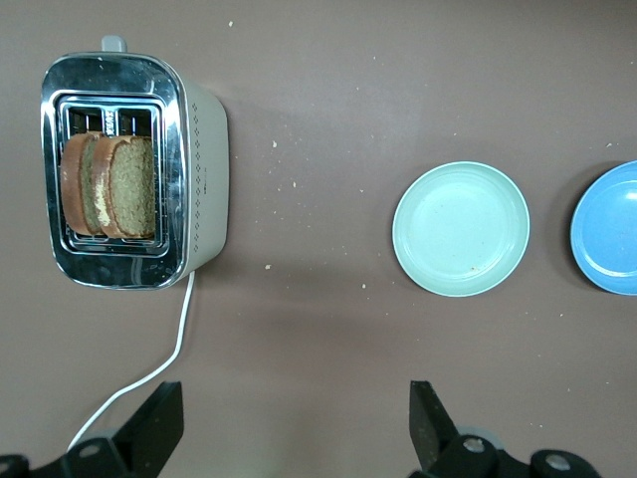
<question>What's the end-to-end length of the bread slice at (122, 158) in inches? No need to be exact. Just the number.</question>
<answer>4</answer>
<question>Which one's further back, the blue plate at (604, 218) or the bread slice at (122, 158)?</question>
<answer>blue plate</answer>
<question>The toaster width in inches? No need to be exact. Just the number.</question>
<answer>8</answer>
